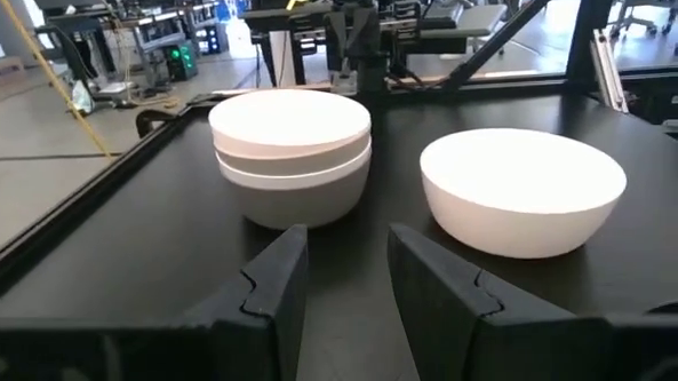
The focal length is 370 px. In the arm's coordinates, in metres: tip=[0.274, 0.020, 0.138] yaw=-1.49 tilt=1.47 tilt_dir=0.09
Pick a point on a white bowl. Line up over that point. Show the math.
White bowl: at (524, 188)
Where the gripper would land: below the picture
Gap right in the picture ≈ 0.190 m
Gap up in the picture ≈ 0.244 m
Picture right, in the arm's axes = (cos(yaw), sin(yaw)) = (cos(-1.49), sin(-1.49)) = (0.081, -0.997)
Picture up, in the arm's axes = (-sin(yaw), cos(yaw)) = (0.997, 0.081)
Move = gap right × picture right + gap up × picture up = 0.190 × (0.081, -0.997) + 0.244 × (0.997, 0.081) = (0.259, -0.170) m
Goal = tip + move = (0.274, 0.020) + (0.259, -0.170) = (0.533, -0.150) m
Length of the move = √(0.259² + (-0.170)²) = 0.310 m
Lined up before the move (within 0.02 m)? 0.310 ≥ 0.02, so no
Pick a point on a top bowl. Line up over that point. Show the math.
Top bowl: at (278, 122)
Where the gripper would land: below the picture
Gap right in the picture ≈ -0.050 m
Gap up in the picture ≈ 0.246 m
Picture right, in the arm's axes = (cos(yaw), sin(yaw)) = (cos(-1.49), sin(-1.49)) = (0.081, -0.997)
Picture up, in the arm's axes = (-sin(yaw), cos(yaw)) = (0.997, 0.081)
Move = gap right × picture right + gap up × picture up = -0.050 × (0.081, -0.997) + 0.246 × (0.997, 0.081) = (0.241, 0.070) m
Goal = tip + move = (0.274, 0.020) + (0.241, 0.070) = (0.515, 0.090) m
Length of the move = √(0.241² + 0.070²) = 0.251 m
Lined up before the move (within 0.02 m)? 0.251 ≥ 0.02, so no
